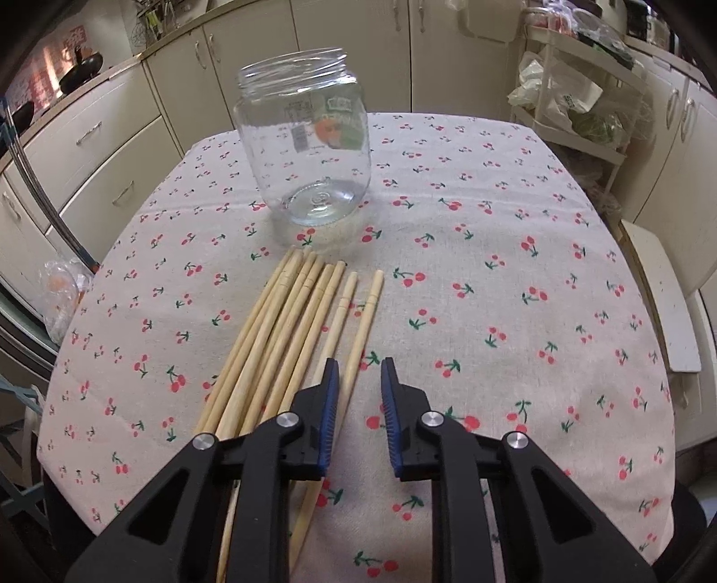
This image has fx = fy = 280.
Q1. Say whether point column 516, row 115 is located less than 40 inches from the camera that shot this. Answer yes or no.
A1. Yes.

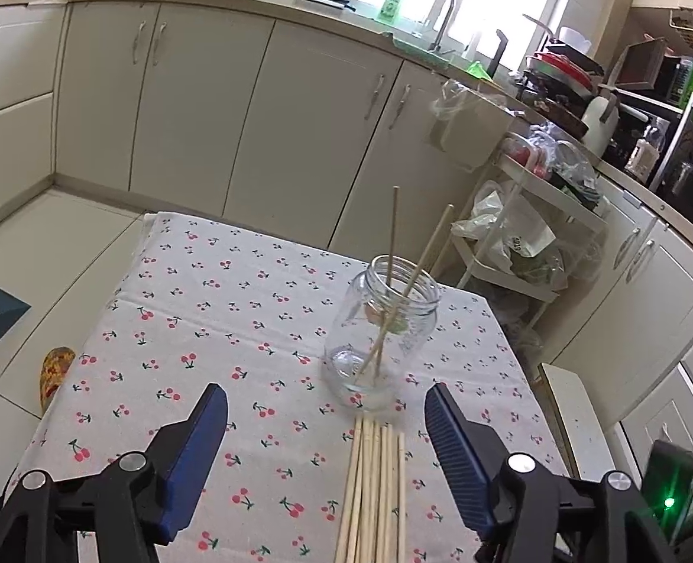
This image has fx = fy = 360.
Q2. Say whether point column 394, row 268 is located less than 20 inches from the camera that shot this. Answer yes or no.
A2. Yes.

